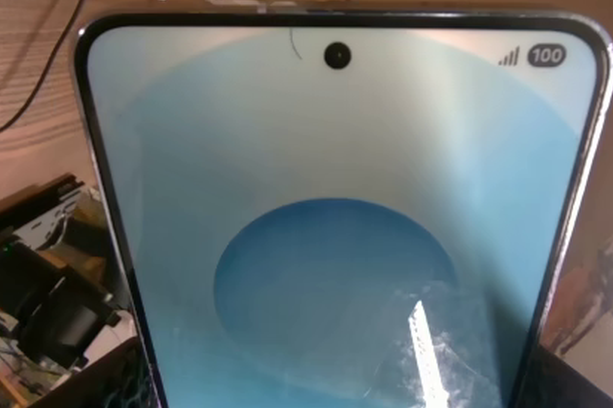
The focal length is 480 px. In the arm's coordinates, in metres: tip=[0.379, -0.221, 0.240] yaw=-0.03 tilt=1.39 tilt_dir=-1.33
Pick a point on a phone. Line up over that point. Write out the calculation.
Phone: pixel (343, 149)
Going straight down, the gripper lands at: (331, 363)
Gap right in the picture ≈ 0.037 m
Gap up in the picture ≈ 0.021 m
Picture right, in the arm's axes = (cos(yaw), sin(yaw)) = (cos(-0.03), sin(-0.03)) = (1.000, -0.030)
Picture up, in the arm's axes = (-sin(yaw), cos(yaw)) = (0.030, 1.000)
Move = gap right * picture right + gap up * picture up = 0.037 * (1.000, -0.030) + 0.021 * (0.030, 1.000) = (0.038, 0.020) m
Goal = tip + move = (0.379, -0.221) + (0.038, 0.020) = (0.417, -0.201) m
Length of the move = sqrt(0.038^2 + 0.020^2) = 0.043 m
Already lined up (within 0.02 m)? 0.043 >= 0.02, so no
